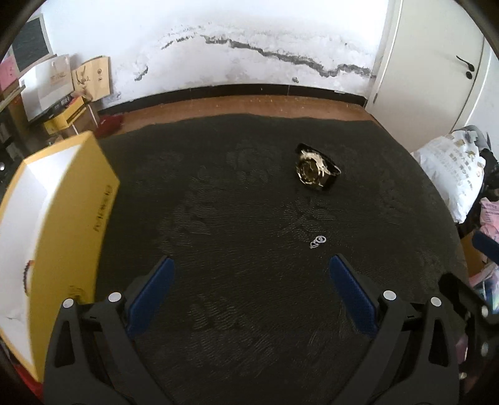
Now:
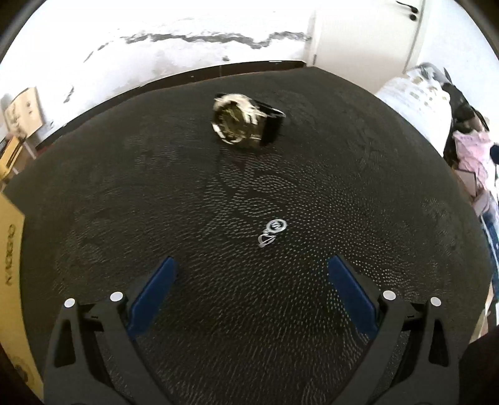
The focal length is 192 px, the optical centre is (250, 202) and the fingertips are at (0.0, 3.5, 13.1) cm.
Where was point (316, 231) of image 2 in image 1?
[340, 247]
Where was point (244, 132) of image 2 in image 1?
[314, 179]
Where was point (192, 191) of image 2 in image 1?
[278, 207]
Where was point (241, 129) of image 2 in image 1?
[313, 176]
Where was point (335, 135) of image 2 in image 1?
[369, 190]
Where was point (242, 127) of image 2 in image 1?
[314, 176]
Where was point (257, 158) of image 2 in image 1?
[318, 196]
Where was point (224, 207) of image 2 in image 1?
[294, 221]
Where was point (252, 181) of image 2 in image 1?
[312, 210]
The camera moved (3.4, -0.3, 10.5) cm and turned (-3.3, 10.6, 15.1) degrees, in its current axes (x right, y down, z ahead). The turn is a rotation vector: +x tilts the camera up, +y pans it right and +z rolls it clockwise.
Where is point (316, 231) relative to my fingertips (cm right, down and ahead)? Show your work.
Match in image 1: (340, 247)
Lens distortion: too large to triangulate
Estimated depth ≈ 13.2 cm
Right of the camera ≈ 4.8 cm
Down from the camera ≈ 2.1 cm
Offset = (right, down, depth) - fingertips = (4.8, 2.1, 13.2) - (0.0, 3.5, 13.1) = (4.8, -1.4, 0.1) cm
Between the fingers? maybe
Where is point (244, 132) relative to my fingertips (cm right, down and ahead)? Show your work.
Match in image 1: (314, 179)
Lens distortion: small
Without the rotation = (314, 179) rotated by (3.3, -10.6, -15.1) degrees = (268, 158)
Parallax in y = 158 - 132 = 26 px
Pixels from centre = 158 - 202 = -44 px
Depth = (focal length × move down - pixels from centre × move ahead) / parallax = (192 × (-0.3) - (-44) × 10.5) / 26 = (-57.6 - (-462)) / 26 = 404.4 / 26 = 15.6 cm
Right of the camera ≈ -0.5 cm
Down from the camera ≈ -5.9 cm
Offset = (right, down, depth) - fingertips = (-0.5, -5.9, 15.6) - (0.0, 3.5, 13.1) = (-0.5, -9.4, 2.5) cm
Between the fingers? no
